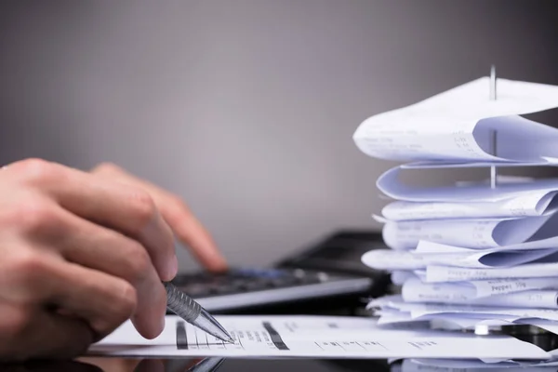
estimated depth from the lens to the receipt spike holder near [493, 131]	62.3 cm
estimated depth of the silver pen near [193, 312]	56.1 cm
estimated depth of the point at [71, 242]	51.0 cm
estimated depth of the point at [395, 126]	60.6 cm
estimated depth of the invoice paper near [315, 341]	58.0 cm
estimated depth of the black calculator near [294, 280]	78.6 cm
